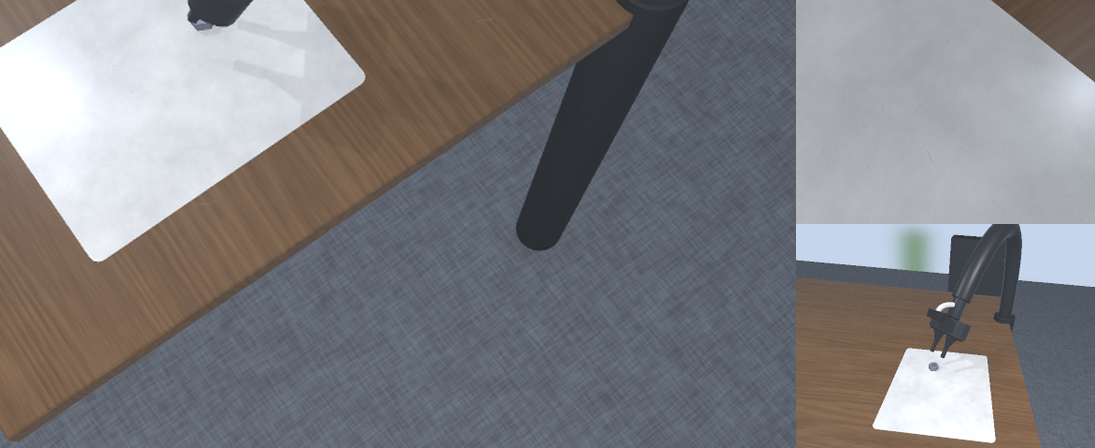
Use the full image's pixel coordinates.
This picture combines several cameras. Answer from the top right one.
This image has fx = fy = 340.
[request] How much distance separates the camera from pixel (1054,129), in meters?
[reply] 0.166m
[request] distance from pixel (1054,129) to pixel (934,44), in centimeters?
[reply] 8.2cm
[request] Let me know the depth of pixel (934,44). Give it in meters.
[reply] 0.199m
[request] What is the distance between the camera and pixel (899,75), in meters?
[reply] 0.193m
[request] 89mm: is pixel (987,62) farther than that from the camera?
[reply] yes
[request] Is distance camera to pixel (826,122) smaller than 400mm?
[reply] yes
